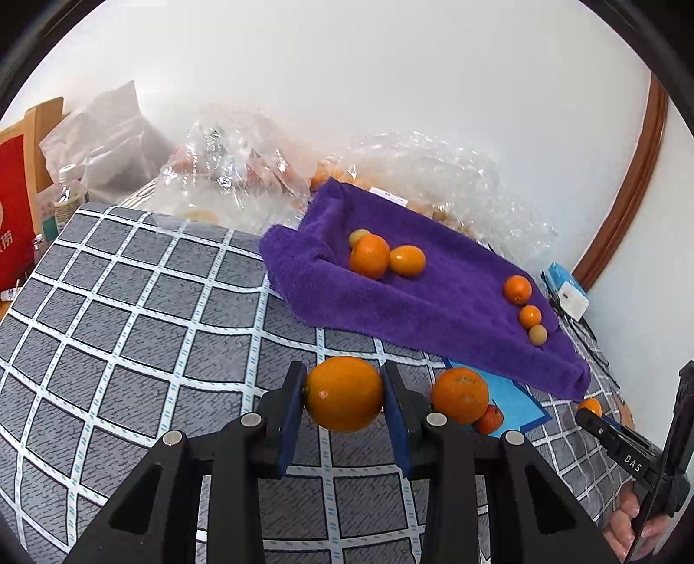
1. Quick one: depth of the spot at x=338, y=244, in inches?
9.5
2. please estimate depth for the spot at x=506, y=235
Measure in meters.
0.417
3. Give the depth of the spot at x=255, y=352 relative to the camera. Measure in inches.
5.8
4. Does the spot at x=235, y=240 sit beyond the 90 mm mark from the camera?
Yes
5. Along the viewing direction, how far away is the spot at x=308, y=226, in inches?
8.5
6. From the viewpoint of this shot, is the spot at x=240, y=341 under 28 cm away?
Yes
